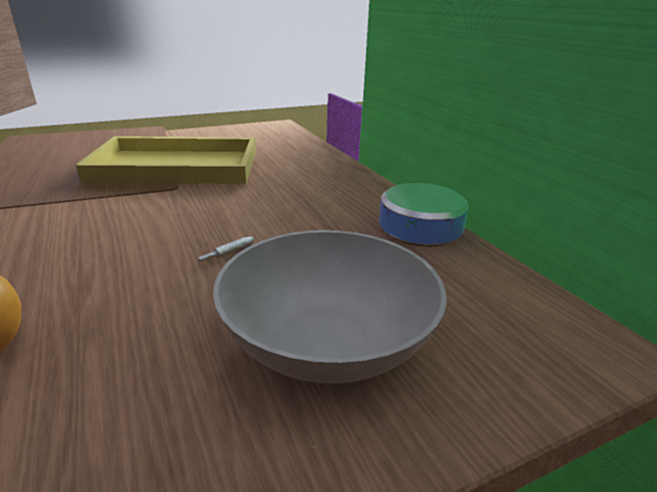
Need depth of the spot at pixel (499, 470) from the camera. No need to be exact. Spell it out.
twenty-three centimetres
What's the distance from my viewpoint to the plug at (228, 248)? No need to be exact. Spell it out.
forty centimetres
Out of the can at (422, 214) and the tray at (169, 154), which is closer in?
the can
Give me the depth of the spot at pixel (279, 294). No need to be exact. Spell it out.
thirty-three centimetres
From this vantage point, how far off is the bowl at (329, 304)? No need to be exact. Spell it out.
thirty-four centimetres
